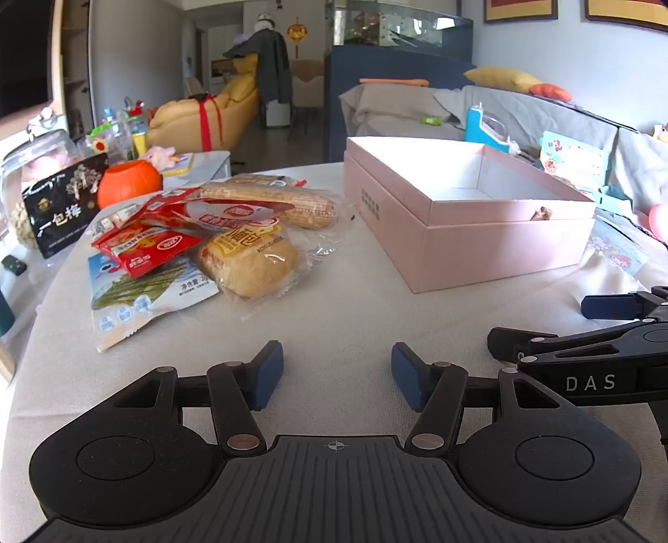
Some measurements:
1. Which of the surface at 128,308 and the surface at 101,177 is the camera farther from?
surface at 101,177
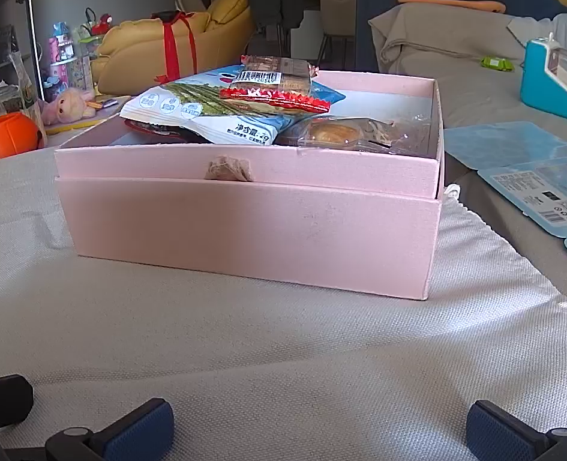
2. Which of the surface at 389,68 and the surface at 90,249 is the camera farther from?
surface at 389,68
